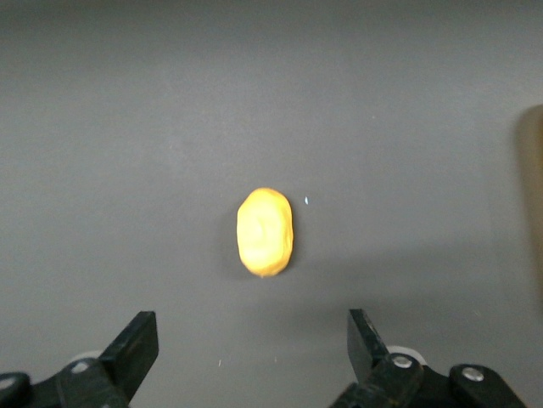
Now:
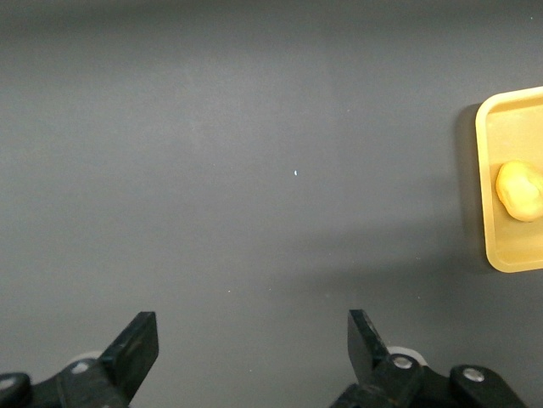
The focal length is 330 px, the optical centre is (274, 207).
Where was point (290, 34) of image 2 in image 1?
[295, 24]
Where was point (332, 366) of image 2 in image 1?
out of view
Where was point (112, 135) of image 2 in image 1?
[67, 157]
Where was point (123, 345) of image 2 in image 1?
on the gripper
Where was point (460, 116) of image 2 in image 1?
[523, 119]
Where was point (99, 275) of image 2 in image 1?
[44, 344]
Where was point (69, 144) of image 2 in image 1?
[12, 170]
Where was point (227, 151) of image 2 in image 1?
[216, 174]
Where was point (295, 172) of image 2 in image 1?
[306, 200]
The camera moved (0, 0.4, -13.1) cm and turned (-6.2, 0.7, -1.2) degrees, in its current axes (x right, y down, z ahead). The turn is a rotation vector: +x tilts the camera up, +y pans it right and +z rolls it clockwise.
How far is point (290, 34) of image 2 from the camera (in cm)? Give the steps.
Match in image 1: (295, 24)
Lens distortion: small
With the camera's turn undone = (295, 24) rotated by (6.2, -0.7, 1.2) degrees = (297, -25)
Shift in y = -25 - 34 = -59 px
Pixels from centre = -25 - 207 = -232 px
Depth = (focal length * move down - pixels from centre * move ahead) / shift = (330 * 0.4 - (-232) * (-13.1)) / (-59) = (132 - 3039.2) / (-59) = -2907.2 / (-59) = 49.3 cm
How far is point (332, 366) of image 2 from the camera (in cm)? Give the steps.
Match in image 1: out of view, so can't triangulate
Estimated depth: about 54.5 cm
